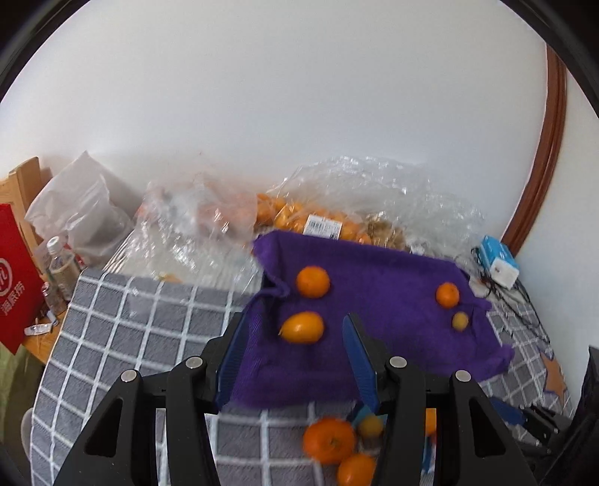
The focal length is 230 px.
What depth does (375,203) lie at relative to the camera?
15.76 inches

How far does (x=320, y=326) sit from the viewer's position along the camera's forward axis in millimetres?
220

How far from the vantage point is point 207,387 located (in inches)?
2.55

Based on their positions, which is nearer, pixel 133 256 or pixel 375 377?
pixel 375 377

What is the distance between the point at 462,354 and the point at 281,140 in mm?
457

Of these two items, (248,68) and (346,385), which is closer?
(346,385)

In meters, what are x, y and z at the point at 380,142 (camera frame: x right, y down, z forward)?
(0.165, -0.226, 0.383)

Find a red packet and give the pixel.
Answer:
(15, 284)

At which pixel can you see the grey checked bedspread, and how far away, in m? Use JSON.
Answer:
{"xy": [131, 337], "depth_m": 0.187}

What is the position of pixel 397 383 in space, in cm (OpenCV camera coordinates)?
(3.5, 4.2, 6.5)

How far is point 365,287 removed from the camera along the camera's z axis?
0.307m

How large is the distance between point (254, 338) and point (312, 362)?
0.219 feet

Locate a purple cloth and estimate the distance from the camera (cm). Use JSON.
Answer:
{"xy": [374, 318], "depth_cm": 26.7}

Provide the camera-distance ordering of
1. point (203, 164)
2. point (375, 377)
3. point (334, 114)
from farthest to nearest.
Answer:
point (203, 164)
point (334, 114)
point (375, 377)

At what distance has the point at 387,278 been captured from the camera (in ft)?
1.088

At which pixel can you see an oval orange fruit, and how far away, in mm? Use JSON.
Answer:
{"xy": [302, 328], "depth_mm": 212}

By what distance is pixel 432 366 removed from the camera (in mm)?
218

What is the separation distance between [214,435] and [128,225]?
1.492 ft

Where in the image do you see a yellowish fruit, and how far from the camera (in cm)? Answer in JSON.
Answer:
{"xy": [459, 320], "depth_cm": 25.9}

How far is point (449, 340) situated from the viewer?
24.9cm

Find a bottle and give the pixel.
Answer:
(58, 258)

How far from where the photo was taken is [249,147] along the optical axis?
0.388 metres

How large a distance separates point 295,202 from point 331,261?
0.123 metres
